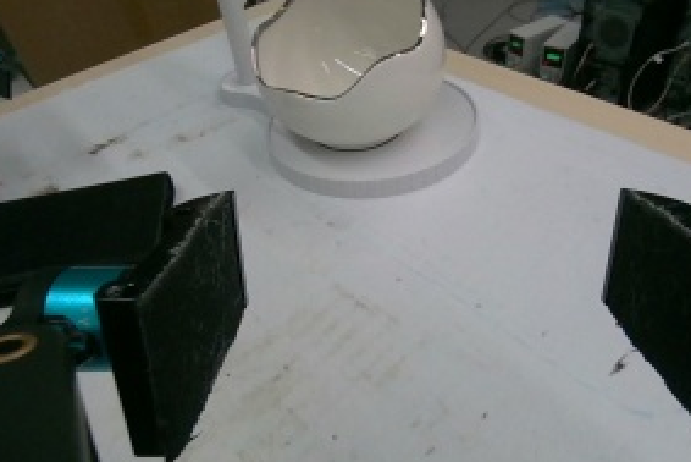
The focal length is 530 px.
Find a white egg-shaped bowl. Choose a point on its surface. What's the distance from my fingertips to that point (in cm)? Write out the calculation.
Where the fingertips would meet: pixel (424, 284), depth: about 11.2 cm
White egg-shaped bowl: pixel (350, 45), depth: about 41.9 cm
Ahead = object depth - fingertip depth = 41.9 - 11.2 = 30.7 cm
Right of the fingertips: about -3.4 cm
Down from the fingertips: about -17.1 cm
Distance = sqrt(ahead^2 + right^2 + down^2) = sqrt(30.7^2 + (-3.4)^2 + (-17.1)^2) = 35.3 cm
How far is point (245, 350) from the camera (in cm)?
28.6
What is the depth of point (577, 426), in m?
0.240
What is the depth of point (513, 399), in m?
0.253
